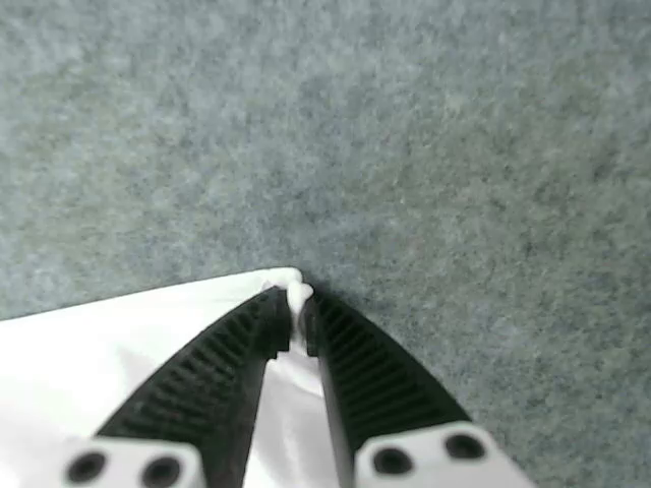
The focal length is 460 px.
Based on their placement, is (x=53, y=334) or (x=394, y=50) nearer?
(x=394, y=50)

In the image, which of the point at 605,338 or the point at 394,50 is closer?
the point at 394,50

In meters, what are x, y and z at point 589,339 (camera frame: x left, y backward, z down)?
(-0.072, -0.124, 0.027)

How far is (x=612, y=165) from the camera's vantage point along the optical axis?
108mm

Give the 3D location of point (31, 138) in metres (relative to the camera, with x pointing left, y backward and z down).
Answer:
(0.067, -0.107, -0.023)

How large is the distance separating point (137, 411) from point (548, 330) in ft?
0.33

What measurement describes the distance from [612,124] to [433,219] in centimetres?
4.5

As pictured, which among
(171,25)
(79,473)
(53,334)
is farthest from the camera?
(53,334)

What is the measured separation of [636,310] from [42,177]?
0.500 ft

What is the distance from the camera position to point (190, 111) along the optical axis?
105 millimetres

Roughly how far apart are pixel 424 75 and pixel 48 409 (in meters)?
0.13

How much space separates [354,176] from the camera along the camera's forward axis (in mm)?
110

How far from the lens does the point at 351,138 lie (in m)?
0.11

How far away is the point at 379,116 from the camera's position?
0.345 ft

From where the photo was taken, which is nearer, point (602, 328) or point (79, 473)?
point (79, 473)

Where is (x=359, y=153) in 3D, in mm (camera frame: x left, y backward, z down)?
(-9, -108, -20)

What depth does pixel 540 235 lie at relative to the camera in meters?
0.11

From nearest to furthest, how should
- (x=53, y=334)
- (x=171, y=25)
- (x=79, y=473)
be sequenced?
1. (x=79, y=473)
2. (x=171, y=25)
3. (x=53, y=334)

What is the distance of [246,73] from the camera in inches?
4.02

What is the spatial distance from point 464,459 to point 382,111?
0.07 metres

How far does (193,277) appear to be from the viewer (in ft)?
0.39

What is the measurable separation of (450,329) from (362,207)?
41 millimetres

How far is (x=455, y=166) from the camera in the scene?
109 millimetres
